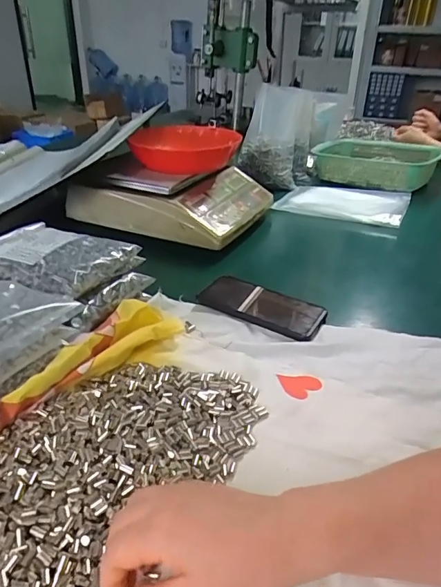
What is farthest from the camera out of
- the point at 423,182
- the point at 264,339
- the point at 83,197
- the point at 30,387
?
the point at 423,182

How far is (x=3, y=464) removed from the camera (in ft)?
1.163

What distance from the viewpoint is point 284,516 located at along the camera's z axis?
0.268 m

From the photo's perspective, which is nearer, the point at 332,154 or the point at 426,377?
the point at 426,377

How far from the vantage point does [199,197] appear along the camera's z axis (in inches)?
30.41

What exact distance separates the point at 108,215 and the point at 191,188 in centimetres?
15.6

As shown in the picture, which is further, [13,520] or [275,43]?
[275,43]

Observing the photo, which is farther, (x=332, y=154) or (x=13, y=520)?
(x=332, y=154)

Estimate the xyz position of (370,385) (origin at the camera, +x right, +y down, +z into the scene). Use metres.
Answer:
(0.159, 0.097, 0.462)

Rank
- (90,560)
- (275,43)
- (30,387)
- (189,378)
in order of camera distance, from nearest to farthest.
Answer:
1. (90,560)
2. (30,387)
3. (189,378)
4. (275,43)

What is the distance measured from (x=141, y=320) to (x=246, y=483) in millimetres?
223

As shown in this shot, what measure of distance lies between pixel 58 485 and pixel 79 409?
8.1cm

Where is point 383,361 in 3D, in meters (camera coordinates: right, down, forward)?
(0.186, 0.077, 0.498)

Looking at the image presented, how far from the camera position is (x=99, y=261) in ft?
1.672

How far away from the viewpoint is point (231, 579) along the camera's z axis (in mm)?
246

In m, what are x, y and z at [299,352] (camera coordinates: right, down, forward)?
(0.091, 0.068, 0.504)

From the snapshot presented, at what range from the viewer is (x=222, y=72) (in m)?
1.585

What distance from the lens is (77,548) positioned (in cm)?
29.8

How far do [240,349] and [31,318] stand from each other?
0.230m

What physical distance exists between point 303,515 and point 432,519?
0.079 m

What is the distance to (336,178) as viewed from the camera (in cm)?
110.7

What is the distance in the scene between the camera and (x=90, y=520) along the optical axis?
31.8cm

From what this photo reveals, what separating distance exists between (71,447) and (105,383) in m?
0.095
